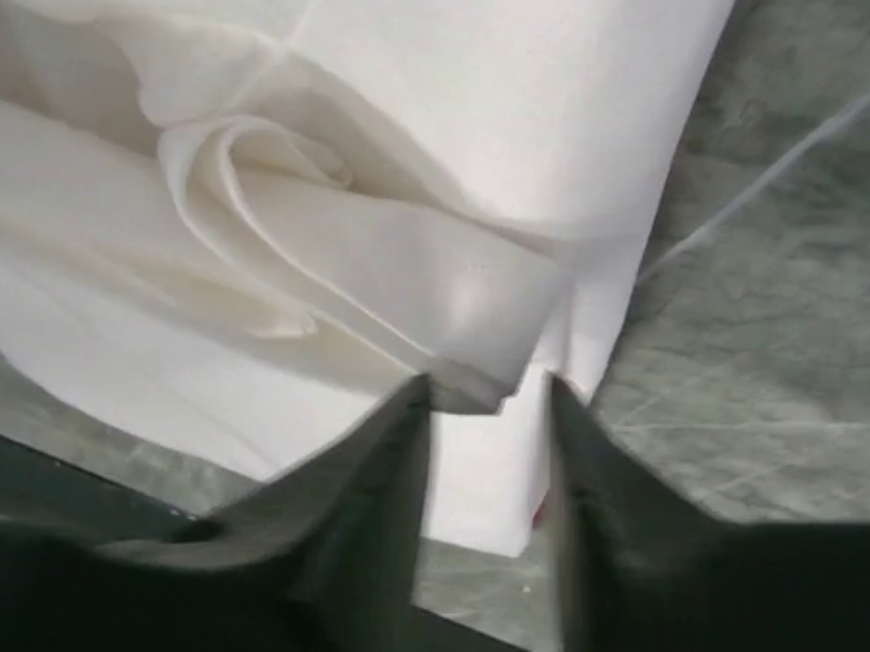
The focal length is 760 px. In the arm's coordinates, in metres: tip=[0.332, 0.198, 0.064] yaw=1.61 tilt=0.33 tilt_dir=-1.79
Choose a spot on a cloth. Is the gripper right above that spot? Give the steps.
Cloth: at (274, 128)
Going straight down, the gripper lands at: (488, 392)
Error right in the picture ~ -0.056 m
Error up in the picture ~ 0.034 m
Picture right, in the arm's axes = (cos(yaw), sin(yaw)) = (cos(1.61), sin(1.61)) = (-0.039, 0.999)
Picture up, in the arm's axes = (-sin(yaw), cos(yaw)) = (-0.999, -0.039)
Move = error right * picture right + error up * picture up = -0.056 * (-0.039, 0.999) + 0.034 * (-0.999, -0.039) = (-0.032, -0.057) m
Target = tip + move = (0.332, 0.198) + (-0.032, -0.057) = (0.300, 0.141) m
Length of the move = sqrt((-0.032)**2 + (-0.057)**2) = 0.065 m
Lined up (within 0.02 m)? 0.065 >= 0.02, so no
